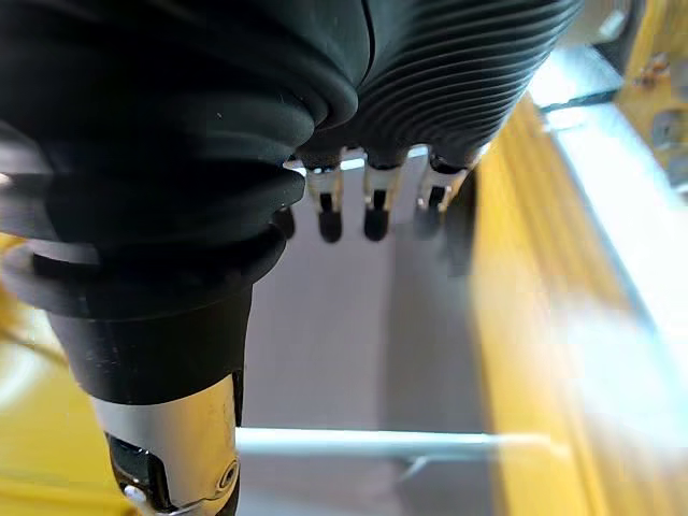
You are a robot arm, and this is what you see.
Q1. Who is nearer to the camera, point (352, 74) or point (385, 119)?
A1. Point (352, 74)

Q2. I'd like the distance from the camera to point (191, 417).
A2. 0.071 m

Q3. Is point (366, 110) in front of point (113, 346), as seen from the camera?
A3. No

Q4. Is point (208, 328) at less than 0.094 m from the camera?
A4. Yes

Q5. distance from point (366, 110) to point (385, 119)?
A5. 0.009 m

Q6. Measure the straight-line distance from point (113, 346) to point (208, 328).
A6. 0.016 m

Q7. Depth of point (684, 173) from the viewer?
A7. 0.662 m

